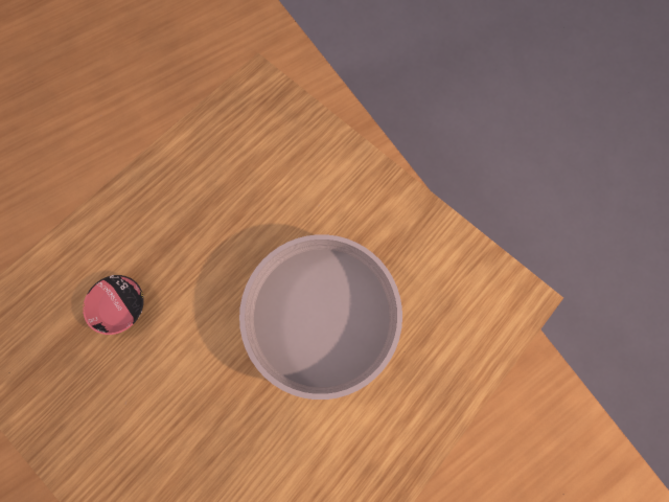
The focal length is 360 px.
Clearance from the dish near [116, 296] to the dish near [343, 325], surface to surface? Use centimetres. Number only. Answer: 9.0
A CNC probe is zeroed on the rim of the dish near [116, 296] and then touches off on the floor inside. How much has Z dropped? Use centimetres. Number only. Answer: 0.9
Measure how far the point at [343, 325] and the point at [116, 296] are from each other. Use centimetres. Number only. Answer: 20.4
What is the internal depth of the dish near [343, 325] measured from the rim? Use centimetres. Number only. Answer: 3.0
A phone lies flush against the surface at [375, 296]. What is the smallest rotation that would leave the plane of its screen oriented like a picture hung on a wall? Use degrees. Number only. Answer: 90
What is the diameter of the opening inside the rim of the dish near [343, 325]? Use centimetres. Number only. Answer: 12.2
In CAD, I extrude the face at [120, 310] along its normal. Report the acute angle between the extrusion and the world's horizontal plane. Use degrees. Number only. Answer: 90
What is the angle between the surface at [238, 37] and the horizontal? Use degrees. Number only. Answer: 0
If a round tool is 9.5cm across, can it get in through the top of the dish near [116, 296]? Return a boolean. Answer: False
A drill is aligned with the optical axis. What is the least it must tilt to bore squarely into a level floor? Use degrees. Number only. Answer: 14
